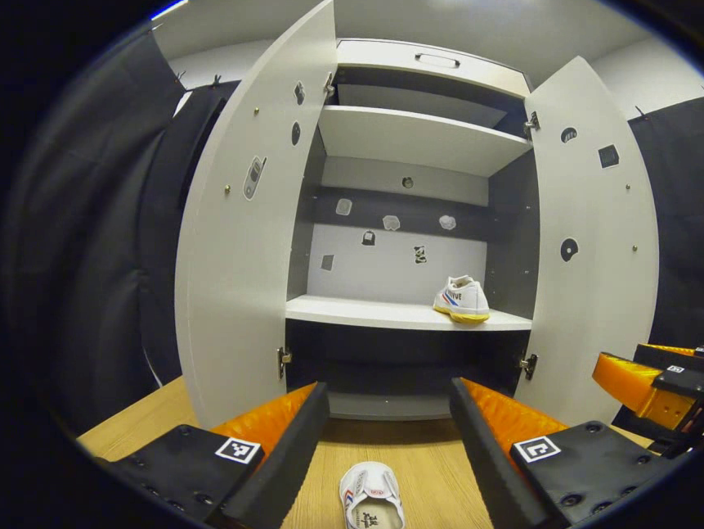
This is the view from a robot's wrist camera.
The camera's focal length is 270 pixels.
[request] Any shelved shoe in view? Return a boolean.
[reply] True
